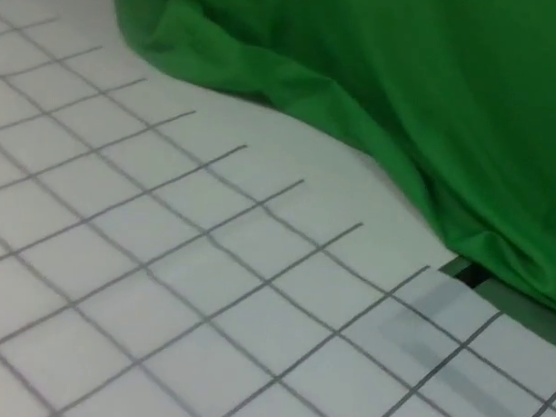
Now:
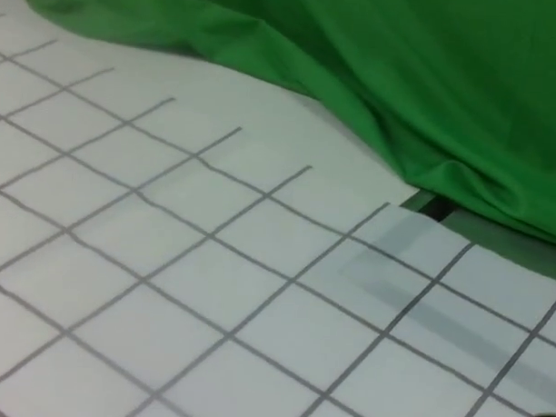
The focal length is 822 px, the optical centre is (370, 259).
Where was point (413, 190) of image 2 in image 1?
[452, 255]
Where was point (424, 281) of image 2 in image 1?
[454, 344]
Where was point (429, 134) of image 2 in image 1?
[473, 205]
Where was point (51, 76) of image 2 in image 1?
[139, 114]
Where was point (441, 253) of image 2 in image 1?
[472, 319]
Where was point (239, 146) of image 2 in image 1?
[300, 198]
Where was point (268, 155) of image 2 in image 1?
[325, 209]
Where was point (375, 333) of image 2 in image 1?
[406, 390]
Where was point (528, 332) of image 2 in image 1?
[542, 402]
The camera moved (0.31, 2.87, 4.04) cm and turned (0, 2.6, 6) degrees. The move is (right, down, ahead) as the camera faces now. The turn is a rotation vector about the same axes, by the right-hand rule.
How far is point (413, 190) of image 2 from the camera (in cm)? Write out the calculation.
Match in image 1: (452, 255)
Lens distortion: small
Corrected for the turn = (452, 255) rotated by (0, -2.6, -6) degrees = (414, 248)
Disparity in y = 248 − 190 = 58 px
Pixels from centre = 248 − 259 = -11 px
Depth = (focal length × move down − pixels from centre × move ahead) ÷ disparity = (822 × 2.87 − (-11) × 4.04) ÷ 58 = (2359.14 − (-44.44)) ÷ 58 = 2403.58 ÷ 58 = 41.4 cm
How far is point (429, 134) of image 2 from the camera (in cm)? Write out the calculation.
Match in image 1: (473, 205)
Lens distortion: small
Corrected for the turn = (473, 205) rotated by (0, -2.6, -6) degrees = (429, 197)
Disparity in y = 197 − 134 = 63 px
Pixels from centre = 197 − 259 = -62 px
Depth = (focal length × move down − pixels from centre × move ahead) ÷ disparity = (822 × 2.87 − (-62) × 4.04) ÷ 63 = (2359.14 − (-250.48)) ÷ 63 = 2609.62 ÷ 63 = 41.4 cm
